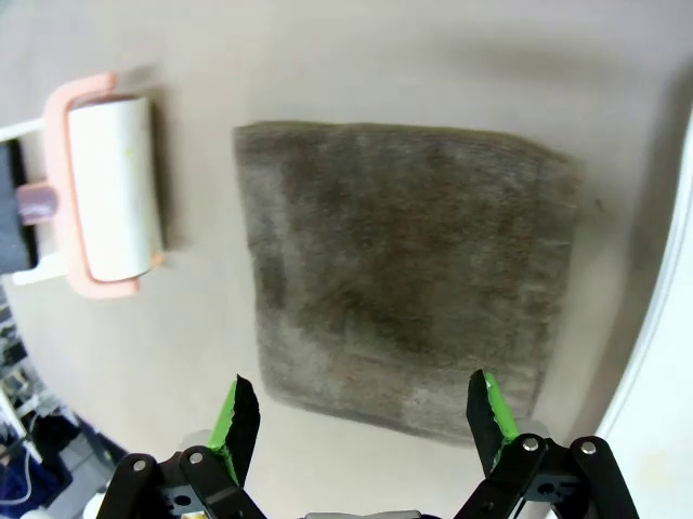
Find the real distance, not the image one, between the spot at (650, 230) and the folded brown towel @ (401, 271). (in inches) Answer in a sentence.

The spot at (650, 230) and the folded brown towel @ (401, 271) are 5 inches apart.

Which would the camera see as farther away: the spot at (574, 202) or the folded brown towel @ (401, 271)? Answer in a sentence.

Comparing the folded brown towel @ (401, 271) and the spot at (574, 202), the more distant object is the folded brown towel @ (401, 271).

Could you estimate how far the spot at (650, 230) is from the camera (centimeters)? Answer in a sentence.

From where the picture was taken, the spot at (650, 230) is about 14 centimeters away.

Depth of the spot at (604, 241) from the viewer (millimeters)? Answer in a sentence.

The camera sees the spot at (604, 241) at a depth of 148 millimeters.

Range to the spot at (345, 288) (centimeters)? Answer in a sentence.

The spot at (345, 288) sits 20 centimeters from the camera.

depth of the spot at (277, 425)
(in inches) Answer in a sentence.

The camera sees the spot at (277, 425) at a depth of 11 inches.

